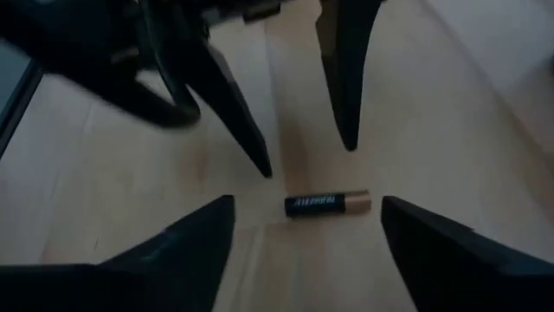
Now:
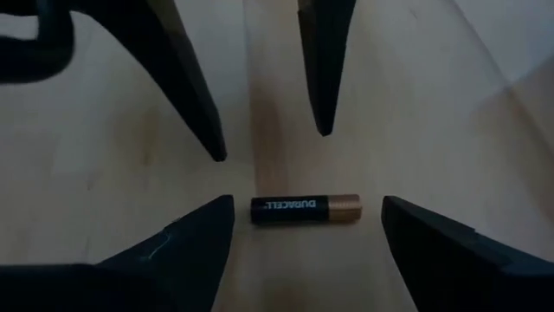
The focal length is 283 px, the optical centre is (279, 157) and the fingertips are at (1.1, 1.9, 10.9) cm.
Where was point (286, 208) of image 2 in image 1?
[311, 204]
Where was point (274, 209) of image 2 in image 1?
[302, 205]
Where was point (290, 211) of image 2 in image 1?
[314, 206]
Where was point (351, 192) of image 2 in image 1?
[365, 188]
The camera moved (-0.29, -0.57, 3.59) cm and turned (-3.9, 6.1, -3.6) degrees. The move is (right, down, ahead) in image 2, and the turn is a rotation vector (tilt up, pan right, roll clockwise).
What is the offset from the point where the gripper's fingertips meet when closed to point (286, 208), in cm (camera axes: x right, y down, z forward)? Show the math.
Match in image 1: (311, 204)
Lens distortion: small
With the camera's turn undone = (311, 204) rotated by (3.9, -6.1, 3.6) degrees = (278, 185)
Disparity in y = 185 - 208 = -23 px
Pixels from centre = 185 - 157 = 28 px
Depth = (focal length * move down - pixels from centre * move ahead) / disparity = (283 * (-0.57) - 28 * 3.59) / (-23) = (-161.31 - 100.52) / (-23) = -261.83 / (-23) = 11.4 cm
Right of the camera = (x - centre x) * depth / focal length = (286 - 279) * 11.4 / 283 = 0.3 cm
Down from the camera = (y - centre y) * depth / focal length = (208 - 157) * 11.4 / 283 = 2.1 cm
From the fingertips = (right, down, depth) - fingertips = (0.3, 2.1, 11.4) - (1.1, 1.9, 10.9) = (-0.8, 0.2, 0.5) cm
Is that point where the fingertips would close? yes
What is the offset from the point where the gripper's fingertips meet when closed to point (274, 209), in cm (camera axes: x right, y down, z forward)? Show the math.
Match in image 1: (302, 205)
Lens distortion: small
With the camera's turn undone = (302, 205) rotated by (3.9, -6.1, 3.6) degrees = (269, 186)
Disparity in y = 186 - 209 = -23 px
Pixels from centre = 186 - 157 = 29 px
Depth = (focal length * move down - pixels from centre * move ahead) / disparity = (283 * (-0.57) - 29 * 3.59) / (-23) = (-161.31 - 104.11) / (-23) = -265.42 / (-23) = 11.5 cm
Right of the camera = (x - centre x) * depth / focal length = (274 - 279) * 11.5 / 283 = -0.2 cm
Down from the camera = (y - centre y) * depth / focal length = (209 - 157) * 11.5 / 283 = 2.1 cm
From the fingertips = (right, down, depth) - fingertips = (-0.2, 2.1, 11.5) - (1.1, 1.9, 10.9) = (-1.3, 0.2, 0.6) cm
Is that point where the fingertips would close? yes
